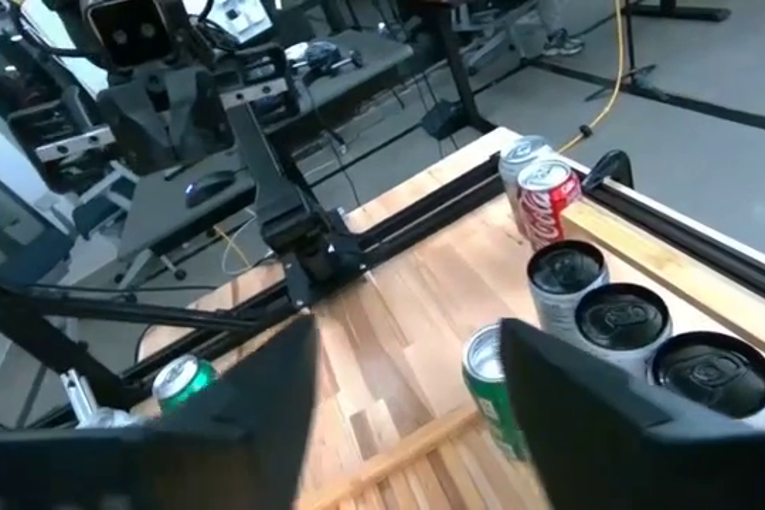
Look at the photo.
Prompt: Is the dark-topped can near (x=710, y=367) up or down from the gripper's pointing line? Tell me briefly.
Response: It's down.

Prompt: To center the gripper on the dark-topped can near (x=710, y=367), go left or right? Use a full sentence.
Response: To grasp the dark-topped can near (x=710, y=367), the jaws have to slide right.

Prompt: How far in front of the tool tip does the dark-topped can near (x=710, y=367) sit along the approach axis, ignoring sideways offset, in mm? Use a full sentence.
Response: The forward offset of the dark-topped can near (x=710, y=367) from the gripper's fingertips along the tool axis is 110 mm.

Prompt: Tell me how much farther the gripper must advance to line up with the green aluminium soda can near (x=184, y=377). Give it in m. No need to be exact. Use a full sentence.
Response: The along-axis distance from the fingertips to the green aluminium soda can near (x=184, y=377) works out to 0.31 m.

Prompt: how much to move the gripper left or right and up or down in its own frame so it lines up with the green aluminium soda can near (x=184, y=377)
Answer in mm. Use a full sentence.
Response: It's 213 mm left and 234 mm down in the gripper's frame.

